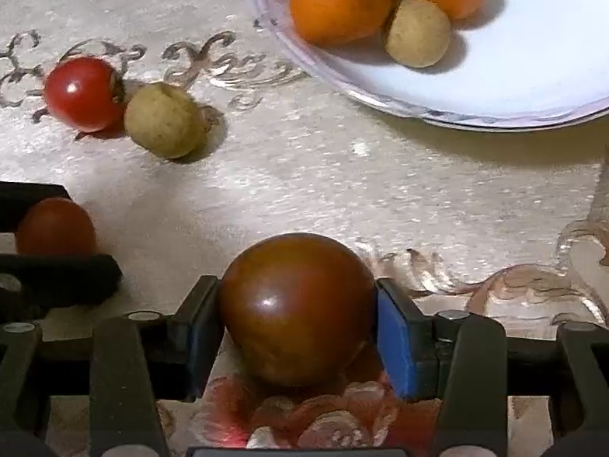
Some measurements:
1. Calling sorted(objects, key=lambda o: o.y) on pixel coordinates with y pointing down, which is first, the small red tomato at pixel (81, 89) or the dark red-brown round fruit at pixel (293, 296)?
The small red tomato.
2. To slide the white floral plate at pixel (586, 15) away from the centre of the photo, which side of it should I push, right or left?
Left.
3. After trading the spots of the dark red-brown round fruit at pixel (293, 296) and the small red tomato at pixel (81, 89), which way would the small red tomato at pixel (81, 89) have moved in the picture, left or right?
Right.
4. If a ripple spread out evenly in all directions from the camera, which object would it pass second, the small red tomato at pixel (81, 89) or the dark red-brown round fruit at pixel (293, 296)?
The small red tomato.
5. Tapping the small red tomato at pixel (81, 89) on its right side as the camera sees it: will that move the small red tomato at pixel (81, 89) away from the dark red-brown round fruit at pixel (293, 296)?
Yes.
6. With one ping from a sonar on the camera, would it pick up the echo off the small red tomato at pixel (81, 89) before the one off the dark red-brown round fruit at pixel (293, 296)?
No.
